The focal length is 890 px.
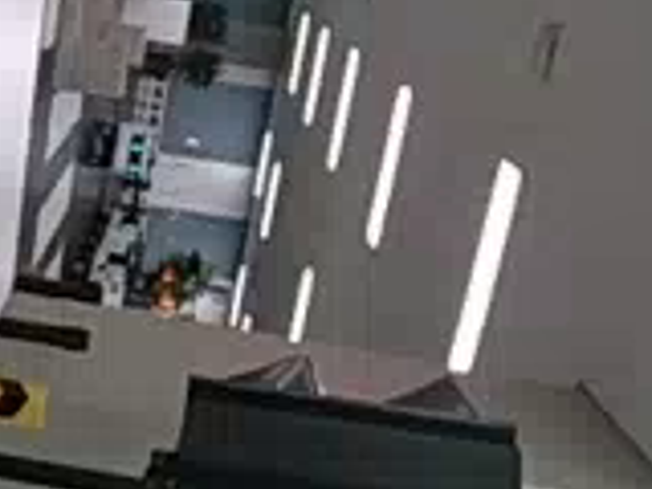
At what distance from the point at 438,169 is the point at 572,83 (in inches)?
70.39

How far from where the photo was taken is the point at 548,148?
4262 millimetres

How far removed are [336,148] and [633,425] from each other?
19.873ft

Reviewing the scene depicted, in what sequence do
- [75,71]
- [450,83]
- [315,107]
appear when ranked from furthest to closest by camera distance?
[315,107] → [75,71] → [450,83]

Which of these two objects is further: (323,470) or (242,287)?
(242,287)

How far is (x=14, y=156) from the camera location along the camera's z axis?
160.8 centimetres

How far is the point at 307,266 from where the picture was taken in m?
9.491

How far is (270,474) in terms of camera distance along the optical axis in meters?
1.936

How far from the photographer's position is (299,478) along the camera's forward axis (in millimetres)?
1949

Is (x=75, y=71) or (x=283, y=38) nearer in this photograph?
(x=75, y=71)

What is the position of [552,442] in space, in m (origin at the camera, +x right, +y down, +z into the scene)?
(0.702, 0.631, 3.164)

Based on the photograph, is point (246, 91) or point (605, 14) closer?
point (605, 14)

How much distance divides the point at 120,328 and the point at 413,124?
12.886ft

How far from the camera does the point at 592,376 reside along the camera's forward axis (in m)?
3.586

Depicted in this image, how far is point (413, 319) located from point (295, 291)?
425.9 cm

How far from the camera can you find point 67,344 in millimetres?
2513

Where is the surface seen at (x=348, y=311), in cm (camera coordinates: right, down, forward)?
(14.5, 54.0, 756.4)

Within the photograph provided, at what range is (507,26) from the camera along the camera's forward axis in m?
4.985

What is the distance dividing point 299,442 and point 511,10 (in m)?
3.618

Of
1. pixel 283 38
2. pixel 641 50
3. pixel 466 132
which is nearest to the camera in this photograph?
pixel 641 50

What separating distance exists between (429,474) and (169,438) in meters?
1.029

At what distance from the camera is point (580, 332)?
3719 mm

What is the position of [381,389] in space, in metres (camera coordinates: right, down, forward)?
(0.168, 0.489, 3.201)
